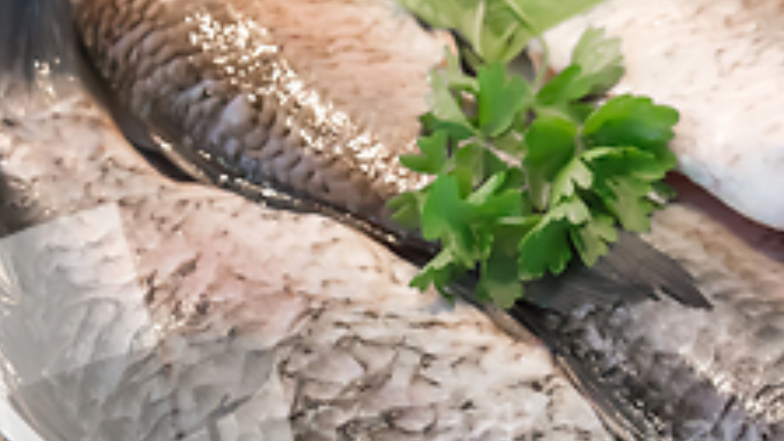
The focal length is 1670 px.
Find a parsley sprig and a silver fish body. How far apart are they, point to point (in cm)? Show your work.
Parsley sprig: at (533, 169), depth ≈ 35.2 cm
Silver fish body: at (288, 82), depth ≈ 39.0 cm
Offset across the image ≈ 5.8 cm
Depth offset = 39.0 - 35.2 = 3.8 cm
Total distance = √(offset across the image² + depth offset²) = √(5.8² + 3.8²) = 6.9 cm
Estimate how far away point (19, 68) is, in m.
0.37
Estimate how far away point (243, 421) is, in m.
0.32
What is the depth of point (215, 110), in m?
0.39
